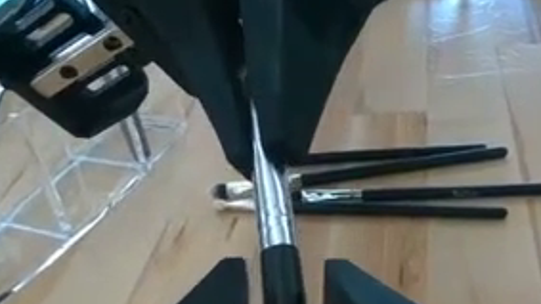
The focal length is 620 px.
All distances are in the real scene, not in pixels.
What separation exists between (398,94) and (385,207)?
4.67 inches

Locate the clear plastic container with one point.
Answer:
[29,195]

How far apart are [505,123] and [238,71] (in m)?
0.238

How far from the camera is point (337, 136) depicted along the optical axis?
36.7cm

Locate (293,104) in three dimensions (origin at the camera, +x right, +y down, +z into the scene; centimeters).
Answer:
(0.5, -1.1, 14.4)

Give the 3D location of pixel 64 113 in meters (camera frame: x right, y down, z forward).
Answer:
(-0.079, -0.015, 0.232)

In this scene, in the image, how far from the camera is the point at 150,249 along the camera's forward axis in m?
0.307

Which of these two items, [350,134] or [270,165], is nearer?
[270,165]

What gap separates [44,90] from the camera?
226 millimetres

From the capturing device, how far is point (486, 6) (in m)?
0.487

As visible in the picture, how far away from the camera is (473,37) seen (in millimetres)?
446

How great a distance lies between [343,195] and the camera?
310mm

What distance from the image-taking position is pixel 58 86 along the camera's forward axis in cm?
22.7

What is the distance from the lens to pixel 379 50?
1.498ft

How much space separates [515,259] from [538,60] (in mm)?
186

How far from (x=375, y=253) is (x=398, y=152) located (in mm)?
76

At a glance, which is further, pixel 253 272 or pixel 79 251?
pixel 79 251

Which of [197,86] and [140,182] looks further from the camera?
[140,182]
